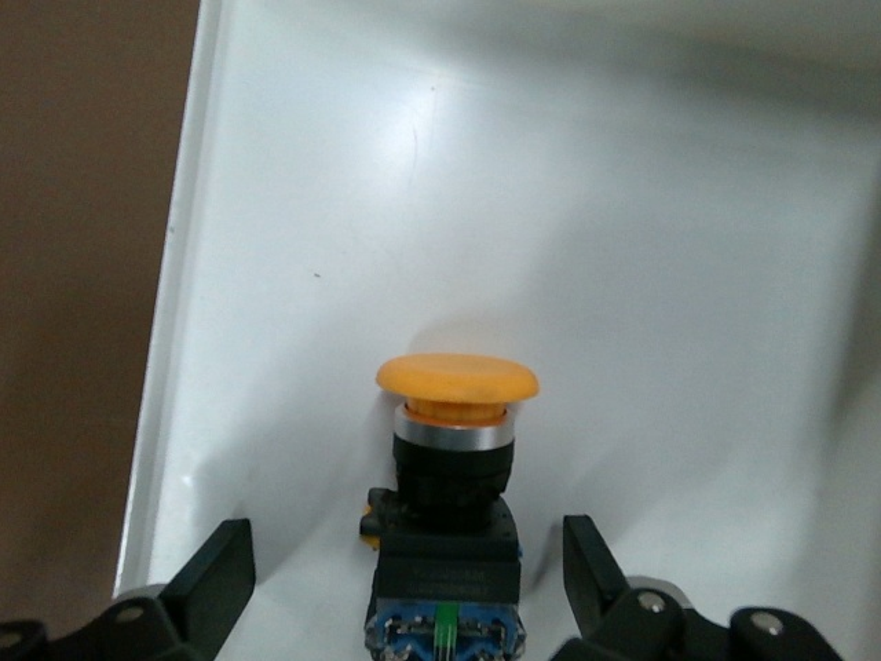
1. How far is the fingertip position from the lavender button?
not in this picture
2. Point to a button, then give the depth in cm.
(452, 475), 13.3 cm
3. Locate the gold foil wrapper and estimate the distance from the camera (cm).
gold foil wrapper not visible
